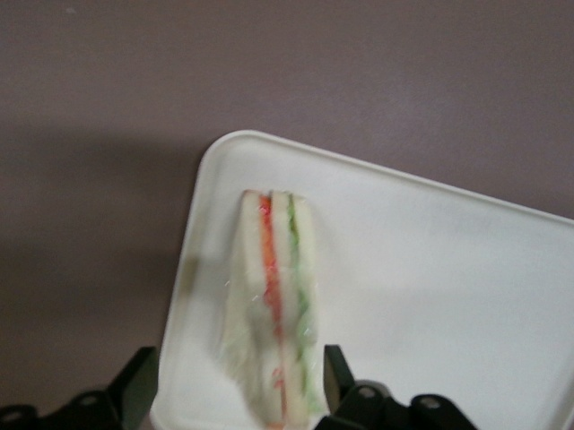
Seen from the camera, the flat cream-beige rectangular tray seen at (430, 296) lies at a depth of 0.30 m.
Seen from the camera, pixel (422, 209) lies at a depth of 0.28 m.
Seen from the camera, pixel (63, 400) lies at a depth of 0.29 m.
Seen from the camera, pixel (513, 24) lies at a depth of 0.26 m.
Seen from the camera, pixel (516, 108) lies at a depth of 0.27 m.
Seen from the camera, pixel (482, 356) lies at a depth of 0.32 m.
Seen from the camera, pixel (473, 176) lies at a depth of 0.28 m.
